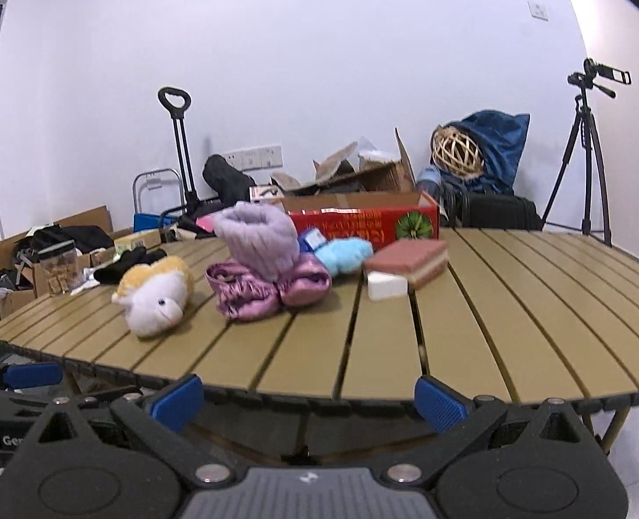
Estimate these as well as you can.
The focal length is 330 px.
> Depth of the small white block @ (x=387, y=285) from the viewer?
a. 2 in
b. 4 in
c. 7 in
d. 14 in
d.
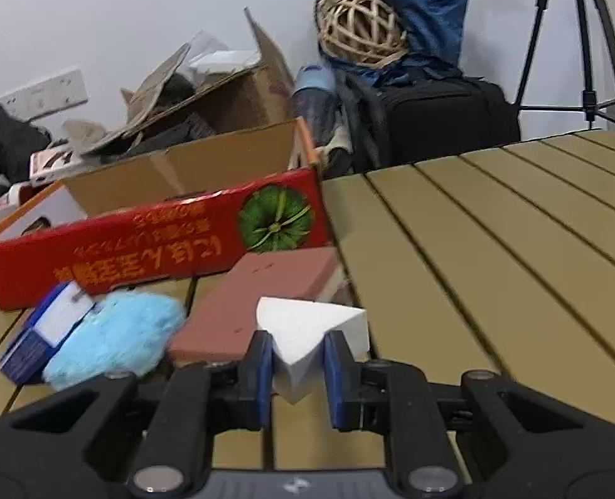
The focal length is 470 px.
> Depth of the fluffy blue puff @ (x=115, y=338) from the viewer?
a. 9 in
b. 77 in
c. 19 in
d. 38 in
a.
